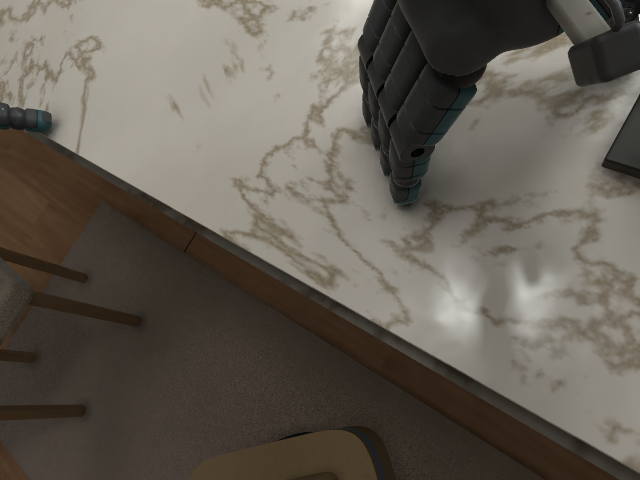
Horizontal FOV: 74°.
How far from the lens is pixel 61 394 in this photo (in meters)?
1.570

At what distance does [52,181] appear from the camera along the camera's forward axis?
79.26 inches

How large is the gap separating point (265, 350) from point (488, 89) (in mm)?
1135

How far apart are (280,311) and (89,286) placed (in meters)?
0.855

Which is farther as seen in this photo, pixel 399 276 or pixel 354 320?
pixel 354 320

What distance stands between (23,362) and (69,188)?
774 mm

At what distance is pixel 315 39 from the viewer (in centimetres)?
46.2

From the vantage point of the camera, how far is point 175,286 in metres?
1.553

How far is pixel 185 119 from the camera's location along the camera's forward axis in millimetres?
491

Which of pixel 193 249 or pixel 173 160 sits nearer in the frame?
pixel 173 160

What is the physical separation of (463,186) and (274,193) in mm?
174

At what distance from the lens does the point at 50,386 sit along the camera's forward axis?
63.00 inches

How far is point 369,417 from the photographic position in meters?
1.176

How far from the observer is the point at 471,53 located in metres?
0.212

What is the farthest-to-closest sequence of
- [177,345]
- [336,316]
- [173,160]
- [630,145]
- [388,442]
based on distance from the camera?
[177,345]
[336,316]
[388,442]
[173,160]
[630,145]

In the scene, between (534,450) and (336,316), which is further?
(336,316)

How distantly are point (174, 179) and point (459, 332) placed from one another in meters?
0.331

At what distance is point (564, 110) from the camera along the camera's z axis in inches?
13.44

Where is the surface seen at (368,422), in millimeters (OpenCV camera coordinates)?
(134, 502, 1172)

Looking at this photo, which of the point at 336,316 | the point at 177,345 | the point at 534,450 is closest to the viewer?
the point at 534,450

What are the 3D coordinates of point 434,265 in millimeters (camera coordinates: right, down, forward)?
(90, 20, 336)

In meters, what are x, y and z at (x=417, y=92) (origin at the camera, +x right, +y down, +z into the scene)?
(0.059, -0.089, 0.258)

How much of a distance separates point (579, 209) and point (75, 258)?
190.6 centimetres
